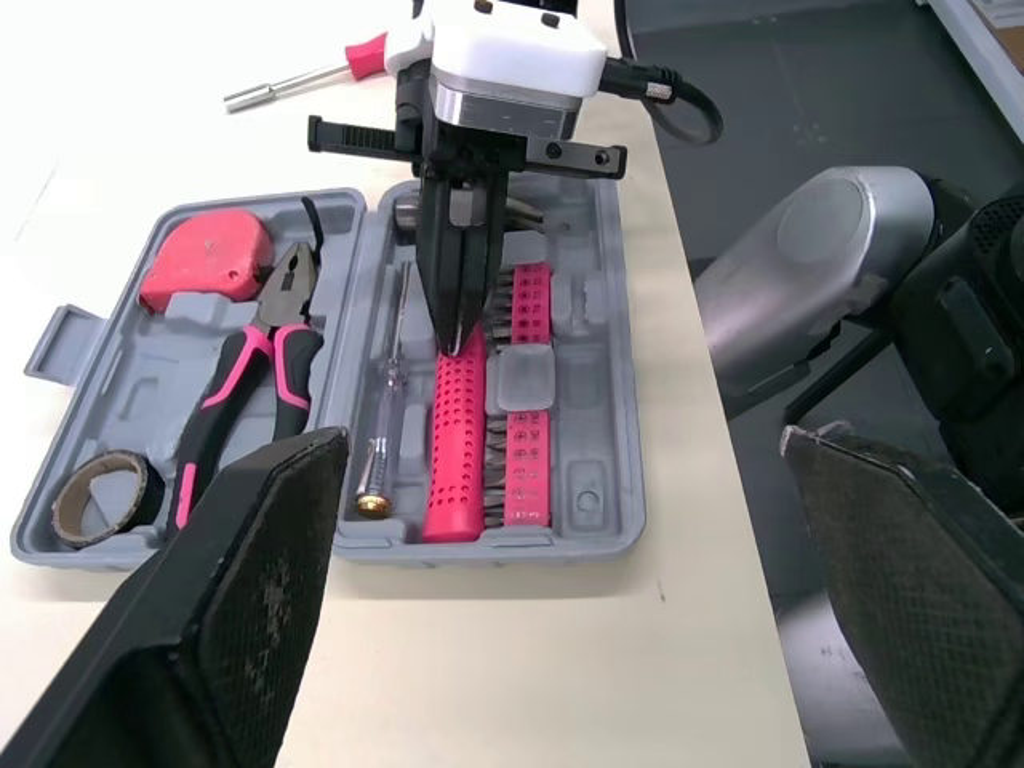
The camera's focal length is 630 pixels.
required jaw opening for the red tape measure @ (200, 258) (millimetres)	62
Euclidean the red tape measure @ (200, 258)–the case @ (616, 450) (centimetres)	22.9
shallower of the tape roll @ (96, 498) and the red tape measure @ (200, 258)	tape roll
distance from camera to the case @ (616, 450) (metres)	0.232
